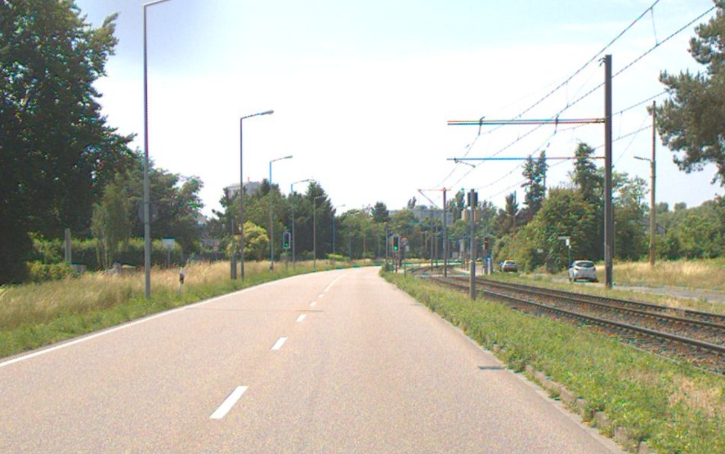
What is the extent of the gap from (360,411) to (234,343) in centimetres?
908

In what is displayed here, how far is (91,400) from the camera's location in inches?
522

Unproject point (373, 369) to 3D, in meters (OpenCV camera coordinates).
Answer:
(0.14, 1.75, 16.96)

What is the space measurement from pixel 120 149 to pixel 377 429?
57092 millimetres

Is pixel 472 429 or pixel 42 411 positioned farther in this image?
pixel 42 411

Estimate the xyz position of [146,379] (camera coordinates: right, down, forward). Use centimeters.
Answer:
(-252, 171, 1543)

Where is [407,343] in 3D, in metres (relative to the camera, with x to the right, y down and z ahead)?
(0.75, 1.84, 21.92)

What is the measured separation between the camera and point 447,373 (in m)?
16.4

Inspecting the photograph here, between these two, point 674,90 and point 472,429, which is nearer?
point 472,429

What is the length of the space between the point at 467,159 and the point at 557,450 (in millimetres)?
50354

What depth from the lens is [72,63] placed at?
6574 centimetres

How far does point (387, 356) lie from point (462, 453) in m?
9.23

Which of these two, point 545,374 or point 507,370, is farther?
point 507,370

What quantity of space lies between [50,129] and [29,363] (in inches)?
1941

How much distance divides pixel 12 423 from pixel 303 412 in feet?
8.71

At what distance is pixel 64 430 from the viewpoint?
11.0 metres

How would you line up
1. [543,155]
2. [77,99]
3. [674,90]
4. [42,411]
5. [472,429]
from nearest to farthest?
[472,429] < [42,411] < [674,90] < [543,155] < [77,99]

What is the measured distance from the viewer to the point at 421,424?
1161cm

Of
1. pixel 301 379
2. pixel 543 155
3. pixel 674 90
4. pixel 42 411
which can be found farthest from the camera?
pixel 543 155

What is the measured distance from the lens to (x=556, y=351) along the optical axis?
16975 millimetres

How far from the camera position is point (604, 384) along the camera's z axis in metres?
13.1

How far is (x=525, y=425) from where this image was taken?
11578 mm

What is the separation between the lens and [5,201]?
66403 millimetres
